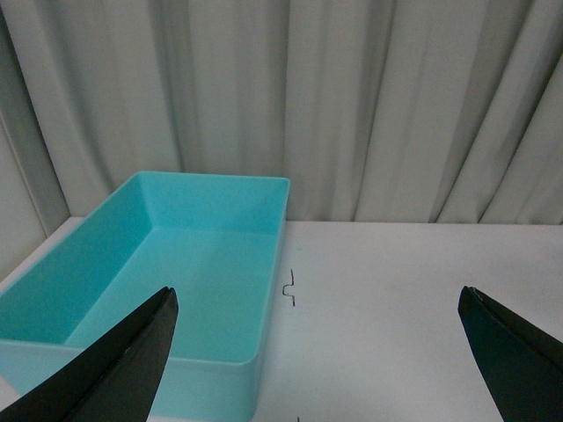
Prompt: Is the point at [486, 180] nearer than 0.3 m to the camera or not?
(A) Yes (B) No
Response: (B)

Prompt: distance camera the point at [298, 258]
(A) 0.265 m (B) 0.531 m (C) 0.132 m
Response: (B)

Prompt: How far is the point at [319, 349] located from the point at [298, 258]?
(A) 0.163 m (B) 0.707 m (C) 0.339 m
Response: (A)

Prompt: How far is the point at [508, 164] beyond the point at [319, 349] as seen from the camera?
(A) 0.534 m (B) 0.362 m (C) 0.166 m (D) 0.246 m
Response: (C)

